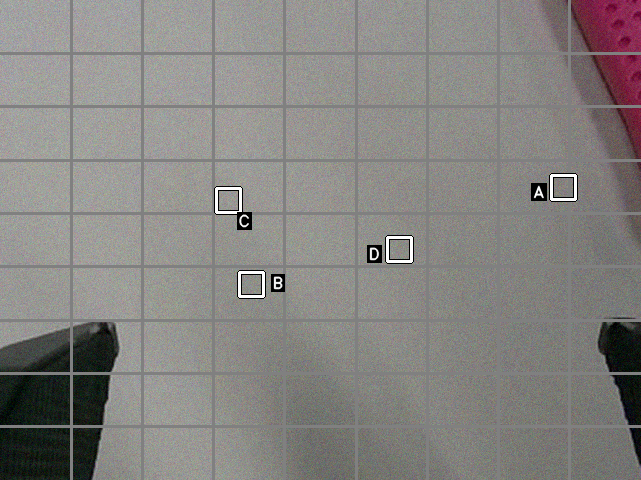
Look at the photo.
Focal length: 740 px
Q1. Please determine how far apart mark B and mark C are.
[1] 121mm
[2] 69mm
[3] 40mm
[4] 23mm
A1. [4] 23mm

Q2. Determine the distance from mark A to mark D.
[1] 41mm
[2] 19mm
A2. [1] 41mm

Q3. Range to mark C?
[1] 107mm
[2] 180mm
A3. [2] 180mm

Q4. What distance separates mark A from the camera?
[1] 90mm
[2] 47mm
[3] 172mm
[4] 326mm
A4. [3] 172mm

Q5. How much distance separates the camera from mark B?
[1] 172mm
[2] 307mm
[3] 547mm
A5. [1] 172mm

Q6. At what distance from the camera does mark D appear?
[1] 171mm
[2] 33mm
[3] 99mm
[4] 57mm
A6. [1] 171mm

